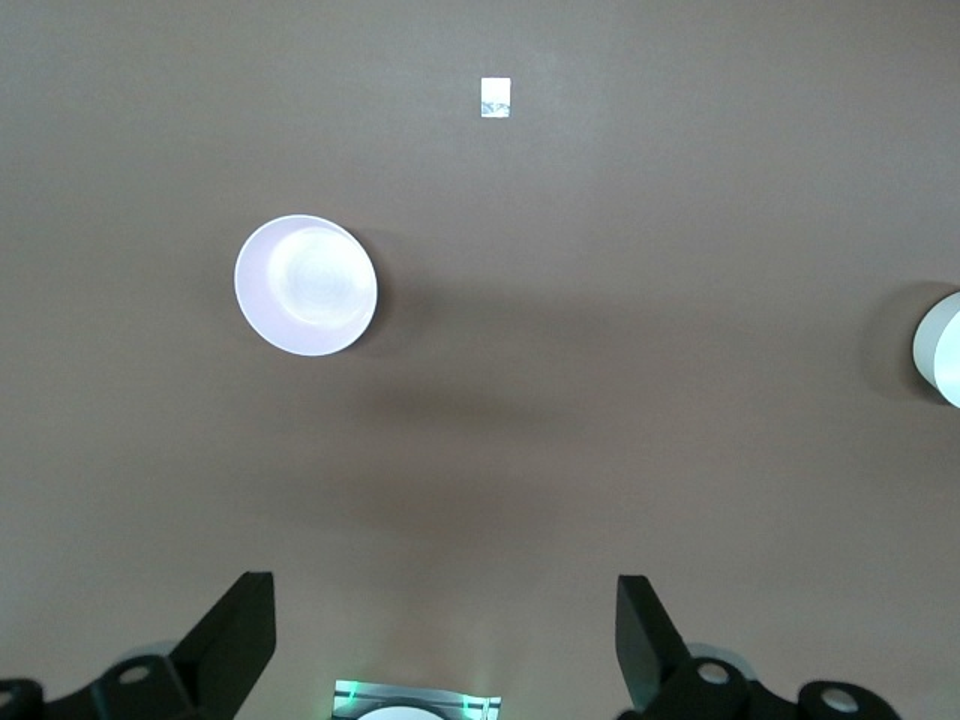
In the image, to point at the small white tag seen at (497,99), up or down for the end effector?
Answer: Up
How far in front of the end effector tip, along its axis, is the small white tag seen at (497,99)? Answer in mm.
Answer: ~339 mm
The small white tag seen at (497,99) sideways from the fingers: how far? Answer in mm.
Answer: Right: 20 mm
